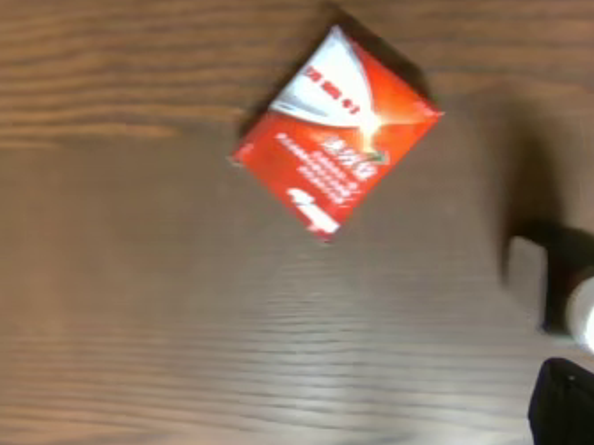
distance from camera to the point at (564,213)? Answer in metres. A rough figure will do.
0.32 metres from the camera.
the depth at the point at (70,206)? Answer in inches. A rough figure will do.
The point at (70,206) sits about 14 inches away.
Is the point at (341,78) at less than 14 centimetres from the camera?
No.
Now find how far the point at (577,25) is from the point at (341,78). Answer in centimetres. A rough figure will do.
Looks like 13 centimetres.
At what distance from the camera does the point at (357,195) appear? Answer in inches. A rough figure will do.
Roughly 11 inches.
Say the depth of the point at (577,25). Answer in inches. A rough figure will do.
The depth is 12 inches.
